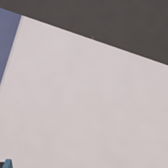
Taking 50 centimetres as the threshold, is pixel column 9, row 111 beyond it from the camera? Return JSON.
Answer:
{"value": false}
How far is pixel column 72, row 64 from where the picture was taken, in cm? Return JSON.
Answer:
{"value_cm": 29.8}
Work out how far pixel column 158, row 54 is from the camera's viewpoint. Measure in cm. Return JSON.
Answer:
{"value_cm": 28.7}
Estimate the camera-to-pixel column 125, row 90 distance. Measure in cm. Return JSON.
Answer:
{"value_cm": 30.5}
